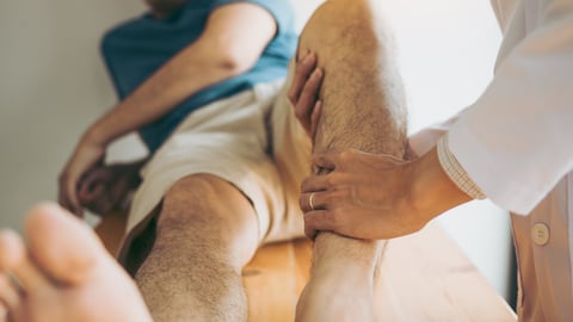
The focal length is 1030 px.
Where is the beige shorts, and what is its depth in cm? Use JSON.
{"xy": [236, 158], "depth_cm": 217.0}
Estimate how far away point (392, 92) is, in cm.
189.8
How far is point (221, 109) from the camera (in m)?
2.454
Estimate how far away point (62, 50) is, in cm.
313.4
